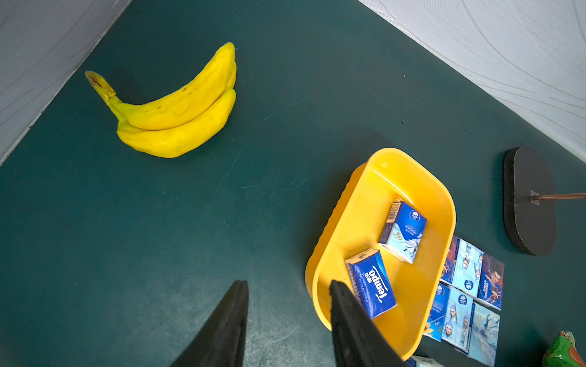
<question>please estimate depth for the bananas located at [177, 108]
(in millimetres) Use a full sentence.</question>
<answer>The estimated depth of the bananas located at [177, 108] from the camera is 234 mm.</answer>
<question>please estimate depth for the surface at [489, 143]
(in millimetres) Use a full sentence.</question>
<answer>The estimated depth of the surface at [489, 143] from the camera is 439 mm.</answer>
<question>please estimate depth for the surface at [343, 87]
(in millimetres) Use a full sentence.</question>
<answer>The estimated depth of the surface at [343, 87] from the camera is 369 mm.</answer>
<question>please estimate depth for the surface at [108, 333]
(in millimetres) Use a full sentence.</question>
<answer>The estimated depth of the surface at [108, 333] from the camera is 234 mm.</answer>
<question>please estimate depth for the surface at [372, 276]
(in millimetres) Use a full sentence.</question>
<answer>The estimated depth of the surface at [372, 276] from the camera is 293 mm.</answer>
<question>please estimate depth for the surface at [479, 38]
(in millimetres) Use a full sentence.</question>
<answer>The estimated depth of the surface at [479, 38] from the camera is 400 mm.</answer>
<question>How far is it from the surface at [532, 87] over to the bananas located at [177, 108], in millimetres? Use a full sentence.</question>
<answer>The straight-line distance between the surface at [532, 87] and the bananas located at [177, 108] is 690 mm.</answer>
